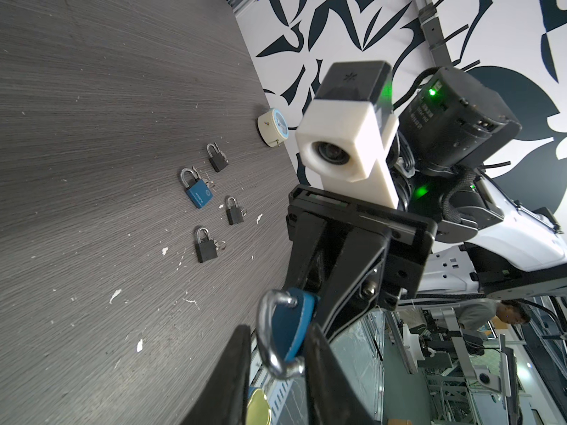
Checking: how far is point [146, 328] from my camera right now in centimetres?
=> It's about 27.8 cm away.
i need the depth for point [64, 123]
In centimetres, please.
=> Approximately 25.5 cm.
Length of the straight line joining point [352, 143] and point [514, 237] in centimetres?
=> Approximately 32.2 cm.
Work out how far point [352, 143] is from the camera's viewpoint. In centimetres, please.
=> Looks like 9.8 cm.
Point [472, 90]: less than 10 cm from camera?
=> no
Tell me how far it is between point [144, 249] and point [146, 328]. In centimetres, please.
=> roughly 8.7 cm
In the actual world, point [472, 90] is how far from point [64, 123] in centimetres?
=> ~39.0 cm
